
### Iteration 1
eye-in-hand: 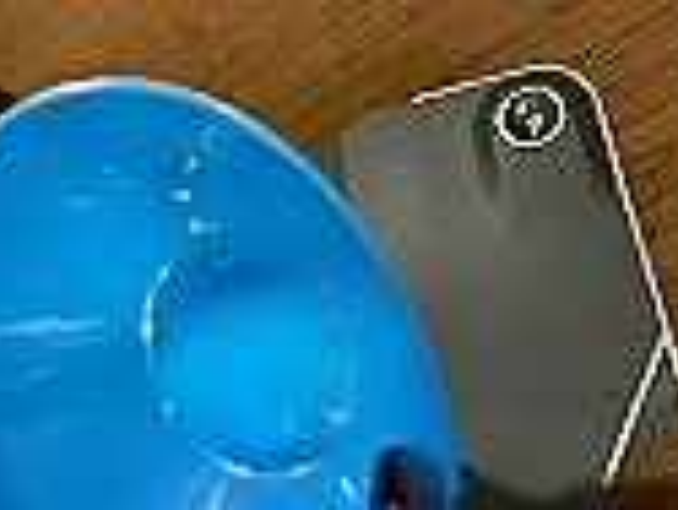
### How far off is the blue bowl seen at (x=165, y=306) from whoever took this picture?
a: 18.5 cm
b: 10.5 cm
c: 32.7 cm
a

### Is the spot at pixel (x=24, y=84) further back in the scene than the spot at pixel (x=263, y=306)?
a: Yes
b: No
a

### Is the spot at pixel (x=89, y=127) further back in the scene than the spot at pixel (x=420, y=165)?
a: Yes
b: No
b


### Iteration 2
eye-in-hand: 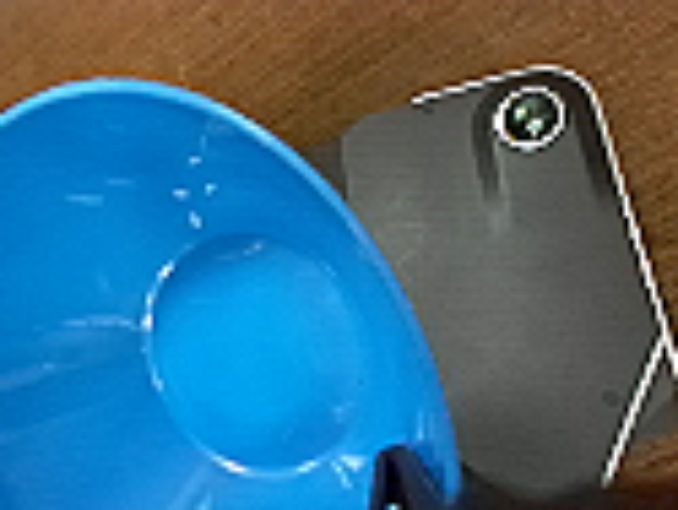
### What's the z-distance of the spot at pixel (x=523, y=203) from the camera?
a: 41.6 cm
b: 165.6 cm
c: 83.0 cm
a

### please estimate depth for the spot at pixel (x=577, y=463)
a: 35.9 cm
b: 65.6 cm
a

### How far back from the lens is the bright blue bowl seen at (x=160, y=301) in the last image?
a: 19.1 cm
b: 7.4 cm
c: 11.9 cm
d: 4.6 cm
a


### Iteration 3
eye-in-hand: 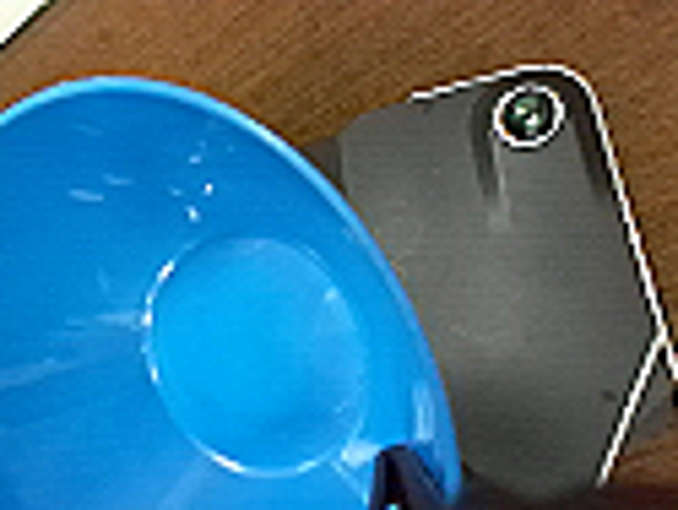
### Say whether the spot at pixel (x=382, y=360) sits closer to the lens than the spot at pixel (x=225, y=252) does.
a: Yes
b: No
a

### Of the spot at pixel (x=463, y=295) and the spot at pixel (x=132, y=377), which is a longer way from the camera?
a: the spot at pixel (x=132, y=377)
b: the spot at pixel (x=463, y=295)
b

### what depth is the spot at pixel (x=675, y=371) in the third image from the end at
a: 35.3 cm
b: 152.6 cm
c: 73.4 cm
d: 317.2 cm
a

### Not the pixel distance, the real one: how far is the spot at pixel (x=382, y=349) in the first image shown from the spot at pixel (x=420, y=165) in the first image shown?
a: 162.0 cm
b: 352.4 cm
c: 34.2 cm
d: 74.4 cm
c

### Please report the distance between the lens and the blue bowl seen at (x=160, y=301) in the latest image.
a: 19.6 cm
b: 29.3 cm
a

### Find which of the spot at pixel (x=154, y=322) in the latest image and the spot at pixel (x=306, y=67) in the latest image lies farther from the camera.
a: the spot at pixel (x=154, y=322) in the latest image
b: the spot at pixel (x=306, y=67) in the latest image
b

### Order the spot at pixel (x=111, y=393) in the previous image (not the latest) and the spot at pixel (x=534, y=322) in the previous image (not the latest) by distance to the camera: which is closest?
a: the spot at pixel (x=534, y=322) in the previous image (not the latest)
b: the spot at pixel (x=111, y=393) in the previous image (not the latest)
b

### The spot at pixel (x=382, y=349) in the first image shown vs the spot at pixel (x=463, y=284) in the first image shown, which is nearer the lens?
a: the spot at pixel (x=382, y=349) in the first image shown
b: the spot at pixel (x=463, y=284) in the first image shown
a

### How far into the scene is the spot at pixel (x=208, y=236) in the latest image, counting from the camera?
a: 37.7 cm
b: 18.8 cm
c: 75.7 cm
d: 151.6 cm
b

